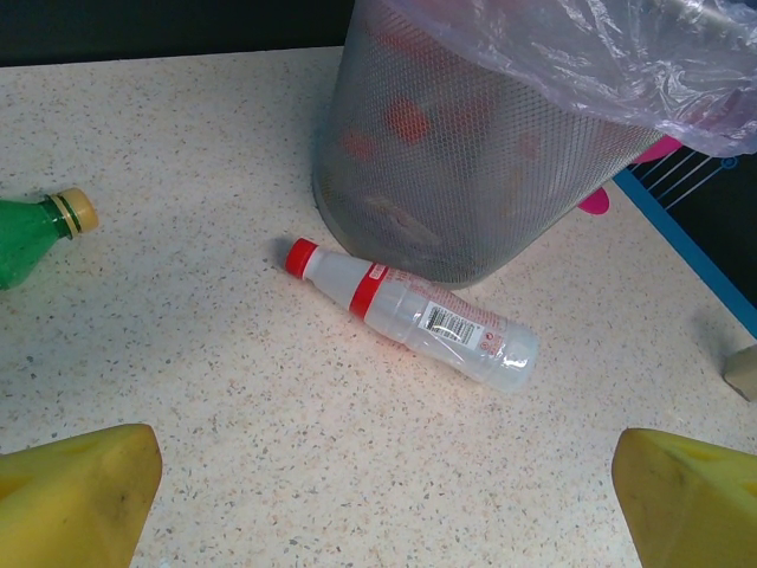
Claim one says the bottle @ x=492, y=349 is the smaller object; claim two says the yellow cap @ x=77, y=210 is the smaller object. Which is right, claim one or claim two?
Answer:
claim two
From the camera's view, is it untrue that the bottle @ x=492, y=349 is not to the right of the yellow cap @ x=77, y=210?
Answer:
yes
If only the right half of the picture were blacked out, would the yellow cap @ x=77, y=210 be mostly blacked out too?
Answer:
no
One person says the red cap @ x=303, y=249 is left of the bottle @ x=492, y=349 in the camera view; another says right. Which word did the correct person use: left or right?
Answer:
left
